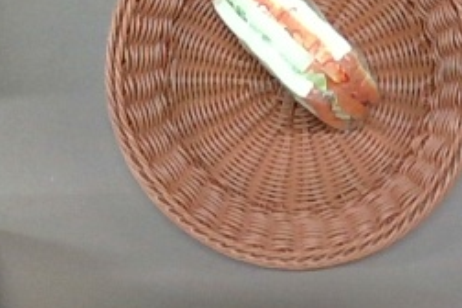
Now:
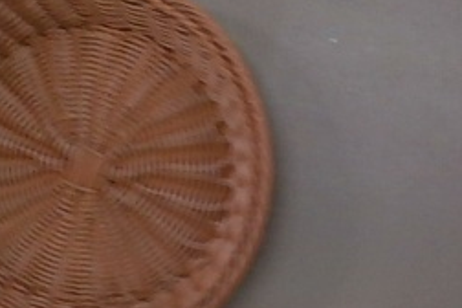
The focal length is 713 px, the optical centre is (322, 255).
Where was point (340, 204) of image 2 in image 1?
out of view
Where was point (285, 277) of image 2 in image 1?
out of view
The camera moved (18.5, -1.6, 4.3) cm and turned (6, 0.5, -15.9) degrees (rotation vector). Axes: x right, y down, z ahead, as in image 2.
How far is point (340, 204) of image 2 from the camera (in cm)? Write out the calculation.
In image 1: out of view, so can't triangulate
Depth by eye ≈ 55.4 cm
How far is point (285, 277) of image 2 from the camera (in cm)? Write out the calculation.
In image 1: out of view, so can't triangulate
Depth by eye ≈ 56.2 cm
